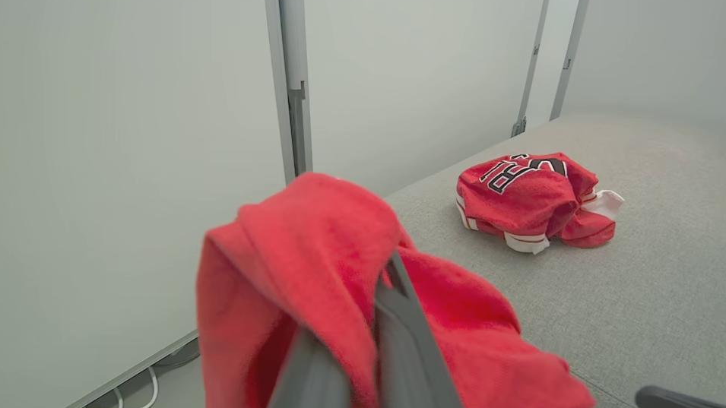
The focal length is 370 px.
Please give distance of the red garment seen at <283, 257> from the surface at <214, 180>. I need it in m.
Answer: 0.624 m
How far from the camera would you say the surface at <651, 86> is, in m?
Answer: The depth is 1.100 m.
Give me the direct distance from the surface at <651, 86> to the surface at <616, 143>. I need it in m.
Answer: roughly 0.518 m
